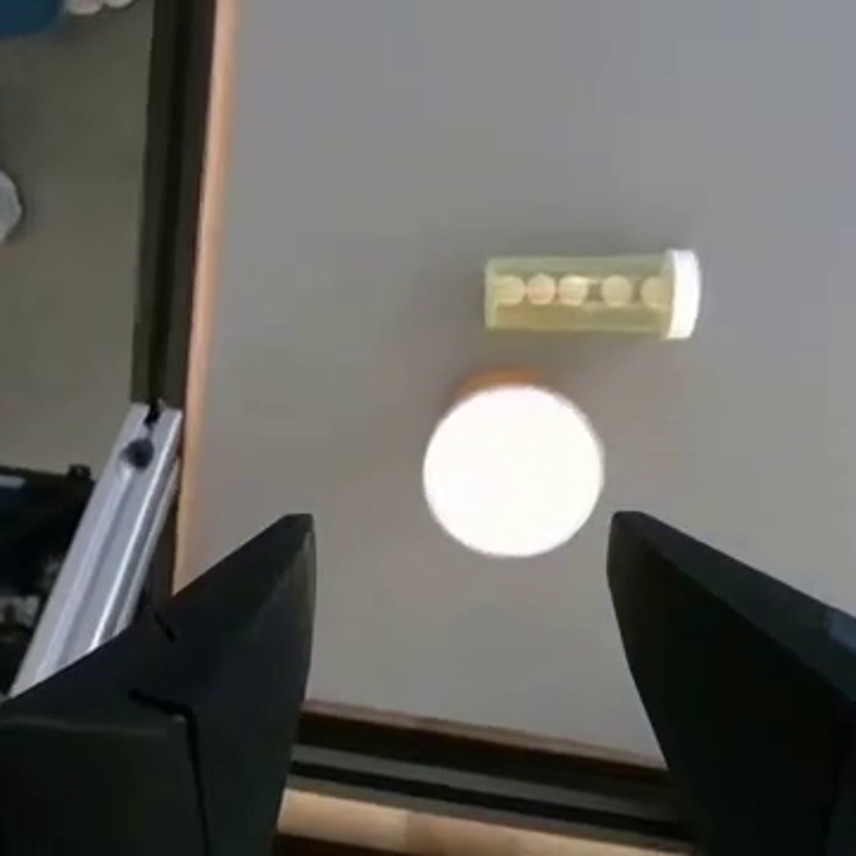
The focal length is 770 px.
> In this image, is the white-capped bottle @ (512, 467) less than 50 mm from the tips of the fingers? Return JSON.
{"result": false}
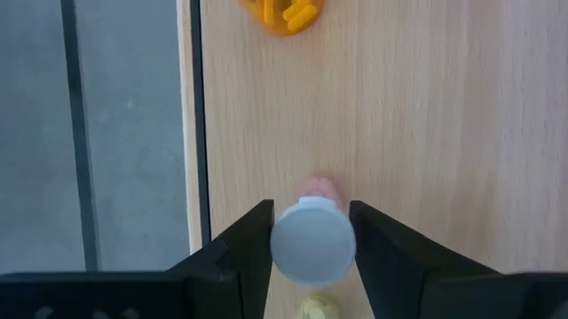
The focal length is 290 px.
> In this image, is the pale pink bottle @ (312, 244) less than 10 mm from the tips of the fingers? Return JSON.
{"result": false}
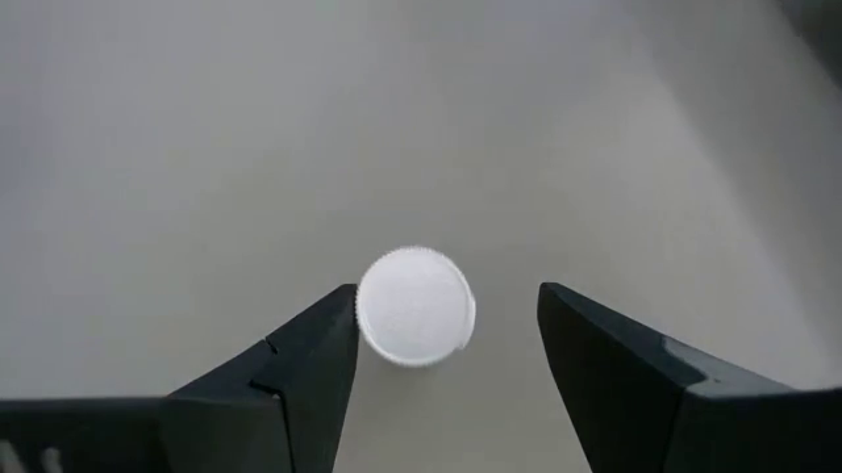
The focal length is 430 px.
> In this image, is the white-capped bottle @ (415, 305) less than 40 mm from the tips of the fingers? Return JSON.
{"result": true}
